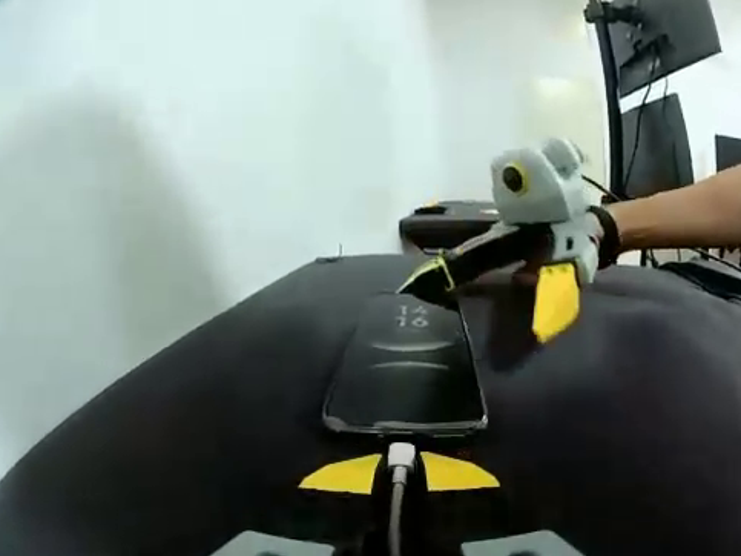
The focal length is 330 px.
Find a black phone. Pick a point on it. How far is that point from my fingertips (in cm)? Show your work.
Where the fingertips would meet: pixel (389, 437), depth ≈ 12.4 cm
Black phone: pixel (407, 366), depth ≈ 17.8 cm
Forward = object depth - fingertip depth = 17.8 - 12.4 = 5.4 cm
Right of the fingertips ≈ 0.9 cm
Down from the fingertips ≈ -2.0 cm
Total distance = √(forward² + right² + down²) = √(5.4² + 0.9² + (-2.0)²) = 5.8 cm
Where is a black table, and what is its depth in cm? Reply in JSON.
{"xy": [144, 450], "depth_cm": 11.6}
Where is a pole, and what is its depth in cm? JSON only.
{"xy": [611, 85], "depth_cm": 48.4}
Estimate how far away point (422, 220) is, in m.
0.95
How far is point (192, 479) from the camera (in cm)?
10.5
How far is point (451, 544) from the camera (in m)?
0.06
